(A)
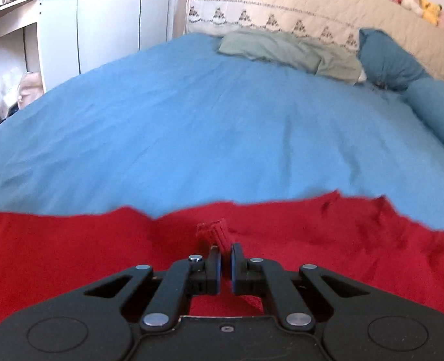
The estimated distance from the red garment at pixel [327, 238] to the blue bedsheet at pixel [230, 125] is 26.0cm.
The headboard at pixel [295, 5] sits 101.4cm from the camera.
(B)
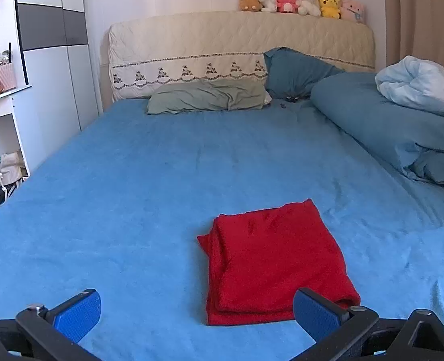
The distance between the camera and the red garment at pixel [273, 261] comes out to 46.1cm.
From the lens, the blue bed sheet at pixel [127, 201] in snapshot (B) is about 67.4cm away.
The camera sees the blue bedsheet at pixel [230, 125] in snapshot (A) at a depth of 41.9cm.
